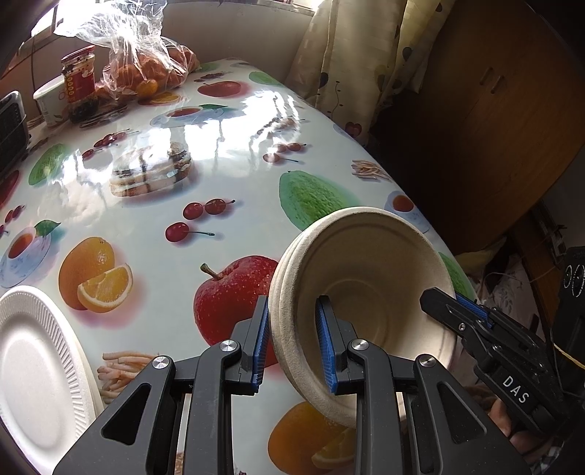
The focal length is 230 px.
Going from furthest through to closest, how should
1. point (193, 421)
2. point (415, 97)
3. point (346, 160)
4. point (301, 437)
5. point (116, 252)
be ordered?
point (415, 97) → point (346, 160) → point (116, 252) → point (301, 437) → point (193, 421)

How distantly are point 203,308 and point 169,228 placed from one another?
7.4 cm

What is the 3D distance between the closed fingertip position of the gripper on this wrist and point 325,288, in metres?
0.033

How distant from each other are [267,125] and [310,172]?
10.8 cm

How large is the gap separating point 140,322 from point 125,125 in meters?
0.278

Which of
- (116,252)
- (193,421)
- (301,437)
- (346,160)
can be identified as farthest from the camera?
(346,160)

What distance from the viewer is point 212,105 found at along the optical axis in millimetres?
288

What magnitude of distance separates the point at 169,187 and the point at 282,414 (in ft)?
0.695

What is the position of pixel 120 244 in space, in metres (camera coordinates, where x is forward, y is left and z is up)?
(0.145, 0.140, 0.001)

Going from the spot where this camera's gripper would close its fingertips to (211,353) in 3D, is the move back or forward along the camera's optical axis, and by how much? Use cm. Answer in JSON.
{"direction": "back", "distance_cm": 5.7}

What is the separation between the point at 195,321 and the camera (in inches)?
5.42

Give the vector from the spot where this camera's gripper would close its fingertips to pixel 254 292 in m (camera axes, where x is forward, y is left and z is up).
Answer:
(0.030, 0.027, 0.000)

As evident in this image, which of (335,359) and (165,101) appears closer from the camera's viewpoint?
(335,359)

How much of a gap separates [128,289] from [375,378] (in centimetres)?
16.4

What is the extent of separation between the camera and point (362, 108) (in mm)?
453

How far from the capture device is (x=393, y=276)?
0.163 metres

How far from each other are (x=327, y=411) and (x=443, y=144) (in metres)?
0.924

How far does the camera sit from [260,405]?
119mm

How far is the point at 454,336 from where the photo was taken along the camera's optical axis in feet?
0.375

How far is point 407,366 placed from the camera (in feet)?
0.228

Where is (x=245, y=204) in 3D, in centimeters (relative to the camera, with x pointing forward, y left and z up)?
(20.1, 4.1, 3.8)

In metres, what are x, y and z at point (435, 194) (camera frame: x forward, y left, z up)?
(0.744, -0.574, 0.204)

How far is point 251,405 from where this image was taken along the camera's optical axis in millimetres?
118

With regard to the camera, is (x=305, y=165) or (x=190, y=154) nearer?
(x=190, y=154)

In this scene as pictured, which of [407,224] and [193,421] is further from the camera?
[407,224]

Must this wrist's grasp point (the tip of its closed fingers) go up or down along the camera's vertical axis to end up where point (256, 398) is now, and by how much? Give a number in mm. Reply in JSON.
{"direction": "down", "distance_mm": 65}

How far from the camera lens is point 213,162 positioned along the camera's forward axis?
21.9 centimetres
